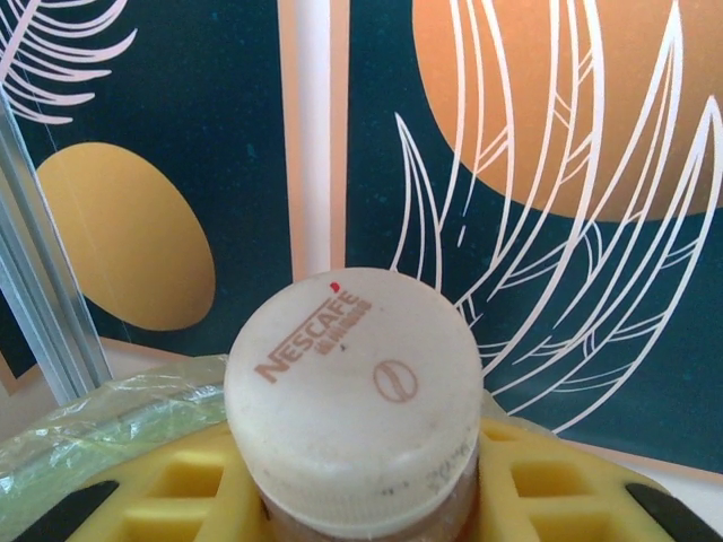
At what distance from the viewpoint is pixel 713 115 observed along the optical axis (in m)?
0.22

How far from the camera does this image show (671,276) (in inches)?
10.60

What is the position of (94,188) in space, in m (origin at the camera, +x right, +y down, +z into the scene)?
(-0.208, -0.067, 0.348)

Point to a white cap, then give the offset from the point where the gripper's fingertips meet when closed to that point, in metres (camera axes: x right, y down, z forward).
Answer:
[353, 390], offset (-0.002, -0.019, -0.034)

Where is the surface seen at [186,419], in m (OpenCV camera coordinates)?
(-0.068, 0.058, 0.177)

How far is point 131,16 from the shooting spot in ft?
0.88

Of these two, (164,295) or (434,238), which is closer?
(434,238)

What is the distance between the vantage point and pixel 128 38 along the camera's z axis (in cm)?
27.8

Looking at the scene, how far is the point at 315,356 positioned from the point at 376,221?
9.53 inches

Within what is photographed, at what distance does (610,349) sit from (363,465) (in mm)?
310

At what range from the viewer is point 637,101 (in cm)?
22.6

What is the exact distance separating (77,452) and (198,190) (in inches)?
8.23

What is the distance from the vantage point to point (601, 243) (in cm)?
27.0

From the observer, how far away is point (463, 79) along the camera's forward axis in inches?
9.52

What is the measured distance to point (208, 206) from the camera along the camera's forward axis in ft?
1.08

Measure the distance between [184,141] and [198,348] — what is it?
201 millimetres

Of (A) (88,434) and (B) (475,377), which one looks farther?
(A) (88,434)

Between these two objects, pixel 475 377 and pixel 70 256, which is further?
pixel 70 256
